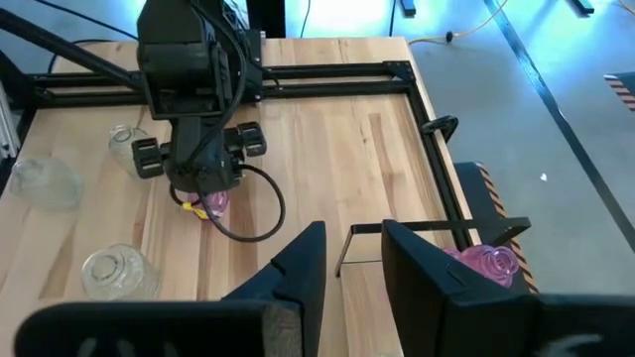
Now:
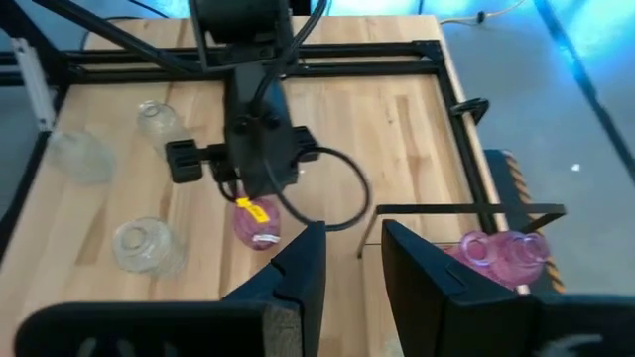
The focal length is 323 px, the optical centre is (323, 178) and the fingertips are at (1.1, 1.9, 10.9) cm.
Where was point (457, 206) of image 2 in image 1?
[431, 223]
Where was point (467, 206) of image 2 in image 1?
[440, 223]
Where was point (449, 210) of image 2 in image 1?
[423, 227]
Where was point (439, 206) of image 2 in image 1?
[412, 224]
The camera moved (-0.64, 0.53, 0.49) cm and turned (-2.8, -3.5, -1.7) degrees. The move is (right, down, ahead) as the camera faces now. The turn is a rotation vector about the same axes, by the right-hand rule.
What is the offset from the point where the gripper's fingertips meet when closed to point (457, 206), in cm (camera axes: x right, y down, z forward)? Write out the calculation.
Same point in image 1: (431, 223)
Lens distortion: small
Without the rotation = (431, 223) rotated by (2.8, 3.5, 1.7) degrees = (452, 211)
Disparity in x = 452 - 457 = -5 px, too small to triangulate
Depth ≈ 33.4 cm
Right of the camera = (x - centre x) × depth / focal length = (457 - 323) × 33.4 / 323 = 13.9 cm
Down from the camera = (y - centre y) × depth / focal length = (206 - 178) × 33.4 / 323 = 2.9 cm
Offset = (right, down, depth) - fingertips = (13.9, 2.9, 33.4) - (1.1, 1.9, 10.9) = (12.8, 1.0, 22.5) cm
Between the fingers? no
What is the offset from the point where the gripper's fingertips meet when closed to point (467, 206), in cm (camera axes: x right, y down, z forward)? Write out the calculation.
Same point in image 1: (440, 223)
Lens distortion: small
Without the rotation = (440, 223) rotated by (2.8, 3.5, 1.7) degrees = (461, 212)
Disparity in x = 461 - 467 = -6 px, too small to triangulate
Depth ≈ 33.4 cm
Right of the camera ≈ 15.1 cm
Down from the camera ≈ 2.9 cm
Offset = (right, down, depth) - fingertips = (15.1, 2.9, 33.4) - (1.1, 1.9, 10.9) = (14.0, 1.0, 22.5) cm
Between the fingers? no
